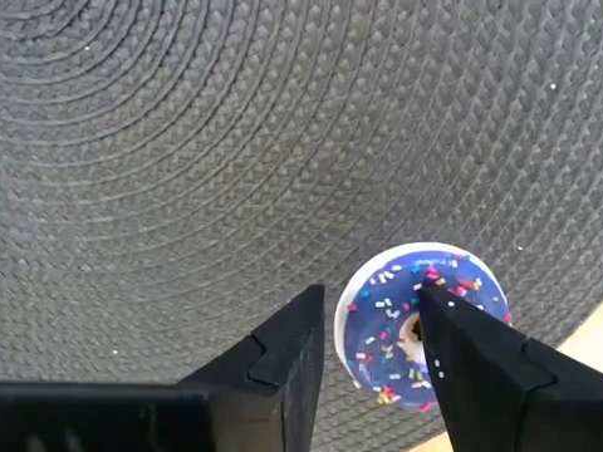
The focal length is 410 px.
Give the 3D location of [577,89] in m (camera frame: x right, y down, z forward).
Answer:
(0.079, -0.039, 0.111)

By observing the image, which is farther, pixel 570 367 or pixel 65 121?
pixel 65 121

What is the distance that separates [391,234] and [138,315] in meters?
0.08

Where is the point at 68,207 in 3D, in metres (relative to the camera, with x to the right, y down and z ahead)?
(-0.065, -0.005, 0.117)

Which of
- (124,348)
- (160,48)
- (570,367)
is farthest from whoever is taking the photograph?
(124,348)

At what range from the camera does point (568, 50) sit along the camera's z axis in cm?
10.8

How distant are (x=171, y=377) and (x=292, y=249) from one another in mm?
61

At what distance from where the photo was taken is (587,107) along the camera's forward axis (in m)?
0.11

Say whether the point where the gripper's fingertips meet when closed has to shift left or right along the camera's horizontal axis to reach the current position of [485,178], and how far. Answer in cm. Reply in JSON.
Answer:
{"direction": "right", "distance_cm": 3.9}

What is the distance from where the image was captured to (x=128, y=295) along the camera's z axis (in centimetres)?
12.7

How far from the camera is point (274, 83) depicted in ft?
0.35

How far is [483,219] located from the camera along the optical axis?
12.3cm

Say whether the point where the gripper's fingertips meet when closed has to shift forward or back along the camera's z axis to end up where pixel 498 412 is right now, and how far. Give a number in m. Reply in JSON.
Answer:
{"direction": "back", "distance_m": 0.047}

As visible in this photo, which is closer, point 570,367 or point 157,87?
point 570,367

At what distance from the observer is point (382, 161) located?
11.6cm

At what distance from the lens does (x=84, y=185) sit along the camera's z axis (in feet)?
0.38

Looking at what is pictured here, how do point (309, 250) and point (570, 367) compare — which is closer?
point (570, 367)

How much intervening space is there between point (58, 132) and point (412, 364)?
11.1 centimetres

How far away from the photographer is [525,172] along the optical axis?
0.389 ft

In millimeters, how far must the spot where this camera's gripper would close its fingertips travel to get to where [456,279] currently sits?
26

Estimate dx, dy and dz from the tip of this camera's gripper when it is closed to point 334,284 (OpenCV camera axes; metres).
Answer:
(-0.005, -0.002, 0.020)

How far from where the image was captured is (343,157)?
11.5 centimetres

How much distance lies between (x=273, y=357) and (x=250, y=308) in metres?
0.06

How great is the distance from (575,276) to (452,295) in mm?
70

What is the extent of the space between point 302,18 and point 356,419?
0.13m

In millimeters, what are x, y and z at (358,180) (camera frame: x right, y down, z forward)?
(17, -13, 118)

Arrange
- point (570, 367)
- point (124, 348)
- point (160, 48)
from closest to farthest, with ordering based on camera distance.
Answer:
1. point (570, 367)
2. point (160, 48)
3. point (124, 348)
